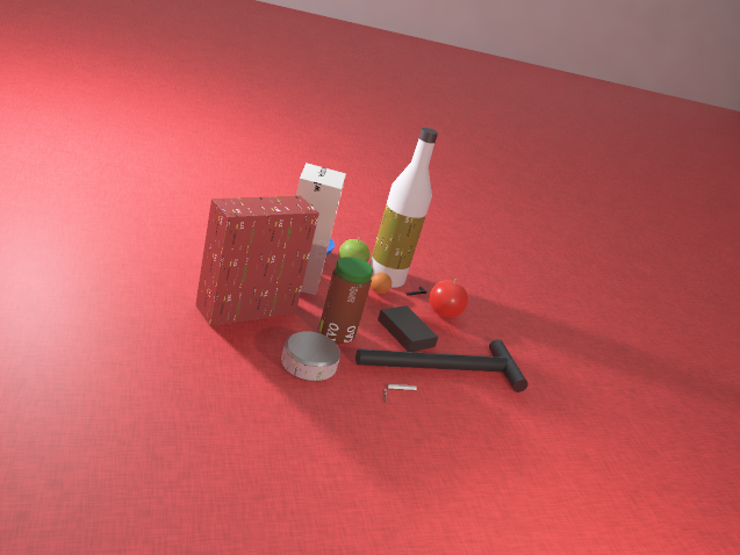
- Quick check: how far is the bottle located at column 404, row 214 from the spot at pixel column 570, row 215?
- approx. 0.84 meters
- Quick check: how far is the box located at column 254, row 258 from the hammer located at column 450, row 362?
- approx. 0.35 meters
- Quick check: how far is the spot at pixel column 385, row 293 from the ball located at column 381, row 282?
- approx. 0.03 meters
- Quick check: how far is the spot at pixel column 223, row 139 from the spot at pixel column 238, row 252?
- approx. 0.80 meters
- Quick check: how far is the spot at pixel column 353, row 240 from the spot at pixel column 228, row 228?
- approx. 0.37 meters
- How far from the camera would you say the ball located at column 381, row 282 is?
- approx. 1.29 meters
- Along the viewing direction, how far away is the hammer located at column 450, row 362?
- approx. 1.14 meters
